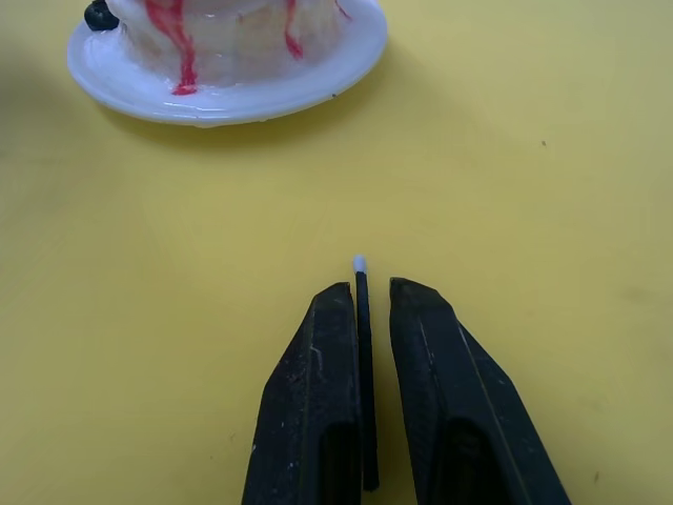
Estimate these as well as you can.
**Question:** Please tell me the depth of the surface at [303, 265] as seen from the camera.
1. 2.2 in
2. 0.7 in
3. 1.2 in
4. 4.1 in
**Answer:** 4

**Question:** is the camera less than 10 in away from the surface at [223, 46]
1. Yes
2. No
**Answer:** 1

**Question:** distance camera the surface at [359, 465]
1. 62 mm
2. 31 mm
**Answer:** 1

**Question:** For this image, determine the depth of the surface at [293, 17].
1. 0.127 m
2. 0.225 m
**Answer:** 1

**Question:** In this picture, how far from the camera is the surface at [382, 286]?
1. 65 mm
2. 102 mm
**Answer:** 2

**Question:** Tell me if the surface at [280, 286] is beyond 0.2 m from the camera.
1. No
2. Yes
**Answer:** 1

